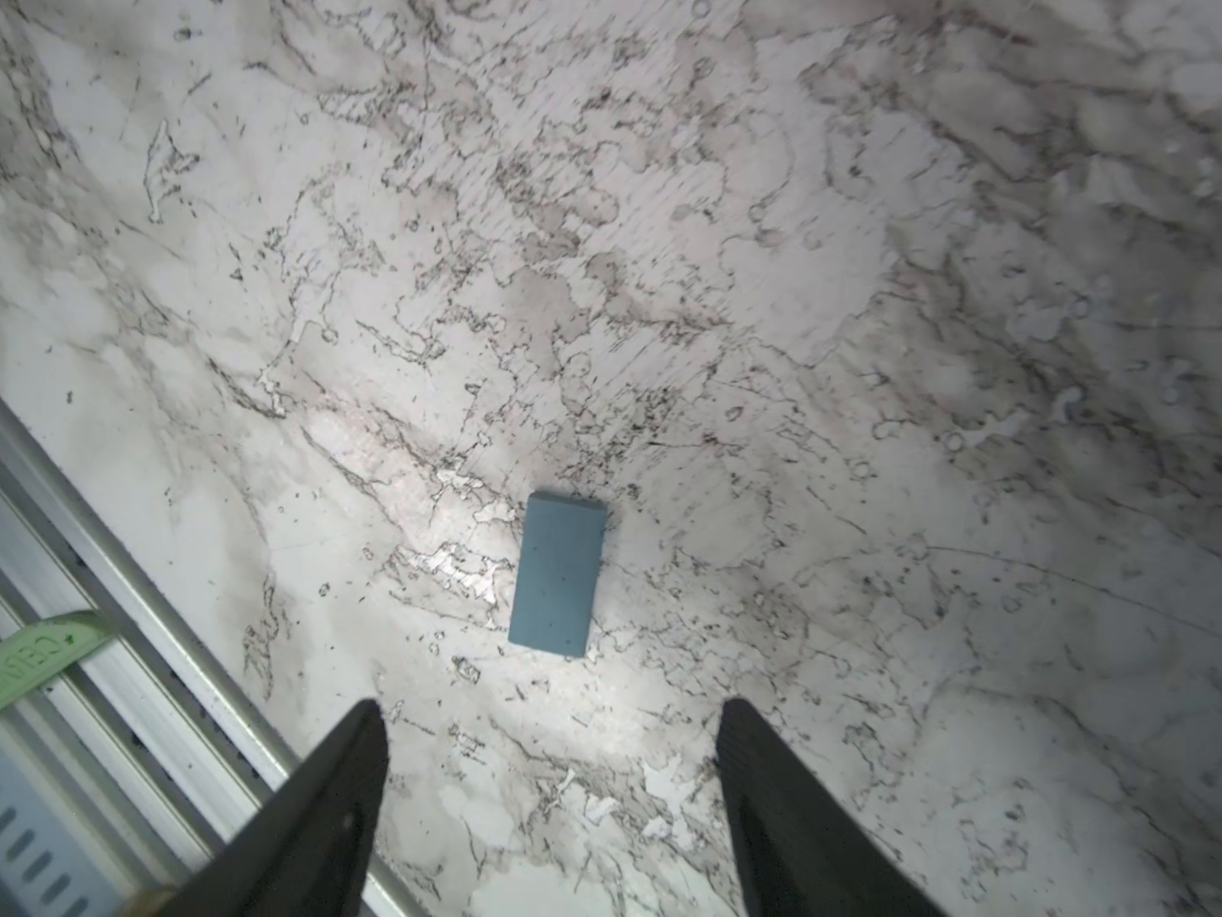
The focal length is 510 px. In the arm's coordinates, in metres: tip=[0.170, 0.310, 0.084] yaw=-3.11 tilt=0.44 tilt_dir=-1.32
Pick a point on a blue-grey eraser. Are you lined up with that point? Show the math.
Blue-grey eraser: at (561, 523)
Spot straight below the gripper: (581, 613)
Offset right in the image ≈ -0.006 m
Offset up in the image ≈ 0.026 m
Image right, in the arm's axes = (cos(yaw), sin(yaw)) = (cos(-3.11), sin(-3.11)) = (-1.000, -0.032)
Image up, in the arm's axes = (-sin(yaw), cos(yaw)) = (0.032, -1.000)
Move = offset right * image right + offset up * image up = -0.006 * (-1.000, -0.032) + 0.026 * (0.032, -1.000) = (0.007, -0.026) m
Target = tip + move = (0.170, 0.310) + (0.007, -0.026) = (0.177, 0.284) m
Length of the move = sqrt(0.007^2 + (-0.026)^2) = 0.027 m
Lined up (within 0.02 m)? 0.027 >= 0.02, so no
